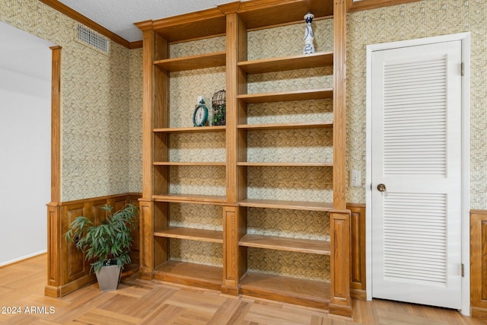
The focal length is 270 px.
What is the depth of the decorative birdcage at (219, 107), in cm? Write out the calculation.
Edges: (218, 90), (218, 125)
Physical size: about 36.0 cm
Size in pixels = 125 - 90 = 35 px
Depth = focal length * physical size / size in pixels = 270 * 36.0 / 35 = 277.7 cm
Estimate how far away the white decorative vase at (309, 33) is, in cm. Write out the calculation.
Edges: (309, 12), (308, 53)
Physical size: about 36.8 cm
Size in pixels = sqrt((309 - 308)^2 + (53 - 12)^2) = 41 px
Depth = focal length * physical size / size in pixels = 270 * 36.8 / 41 = 242.3 cm
